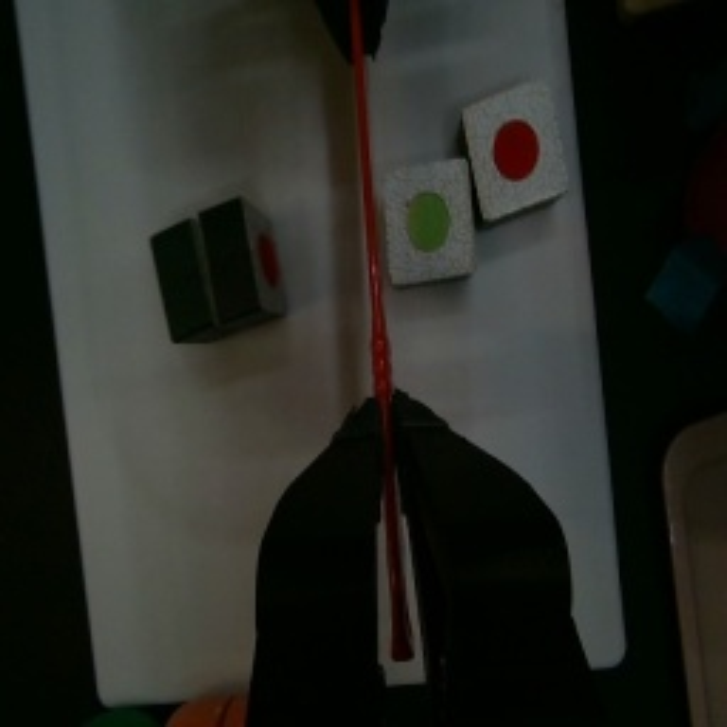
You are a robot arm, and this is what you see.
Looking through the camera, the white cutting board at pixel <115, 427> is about 9.8 in away.
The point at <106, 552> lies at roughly 9.8 in from the camera.
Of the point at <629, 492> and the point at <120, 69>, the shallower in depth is the point at <629, 492>.
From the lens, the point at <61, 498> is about 9.9 in away.
